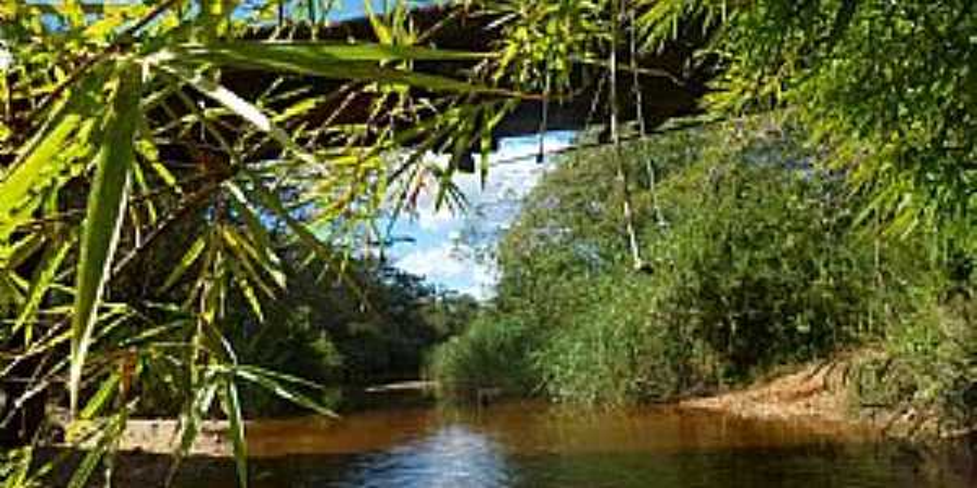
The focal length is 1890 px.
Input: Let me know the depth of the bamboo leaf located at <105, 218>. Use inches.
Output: 33.7
